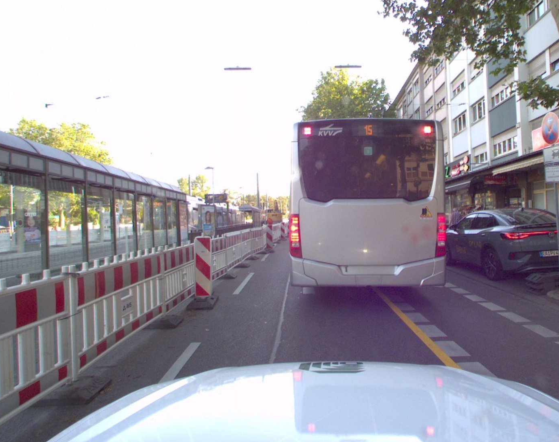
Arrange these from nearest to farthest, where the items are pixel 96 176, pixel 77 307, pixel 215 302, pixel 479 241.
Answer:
pixel 77 307
pixel 215 302
pixel 479 241
pixel 96 176

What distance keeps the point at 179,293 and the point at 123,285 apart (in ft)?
6.31

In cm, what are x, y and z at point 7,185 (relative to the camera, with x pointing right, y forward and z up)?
(-182, 290, 25)

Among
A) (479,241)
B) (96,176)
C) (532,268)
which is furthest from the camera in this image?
(96,176)

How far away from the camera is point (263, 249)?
16.7 metres

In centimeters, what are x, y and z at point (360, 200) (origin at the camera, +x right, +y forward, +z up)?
(131, 606, 32)

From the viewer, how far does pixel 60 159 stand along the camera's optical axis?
27.7 feet

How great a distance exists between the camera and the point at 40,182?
9451 mm

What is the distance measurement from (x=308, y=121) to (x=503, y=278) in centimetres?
559

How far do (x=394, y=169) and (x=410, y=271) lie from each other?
162 cm

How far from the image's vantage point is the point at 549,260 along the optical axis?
7.41 m

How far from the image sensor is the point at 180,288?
672 centimetres

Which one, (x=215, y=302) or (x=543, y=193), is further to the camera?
(x=543, y=193)

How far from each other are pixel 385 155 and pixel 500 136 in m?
18.1

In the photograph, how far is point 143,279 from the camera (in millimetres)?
5246

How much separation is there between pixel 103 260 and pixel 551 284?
7.23m

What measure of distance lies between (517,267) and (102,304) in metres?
7.52

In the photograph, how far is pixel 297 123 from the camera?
628 centimetres

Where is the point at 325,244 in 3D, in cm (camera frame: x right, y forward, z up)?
(75, 616, -36)

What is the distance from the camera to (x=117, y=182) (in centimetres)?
1070

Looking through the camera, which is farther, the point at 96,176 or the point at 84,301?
the point at 96,176

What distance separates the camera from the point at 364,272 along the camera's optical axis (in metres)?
6.00
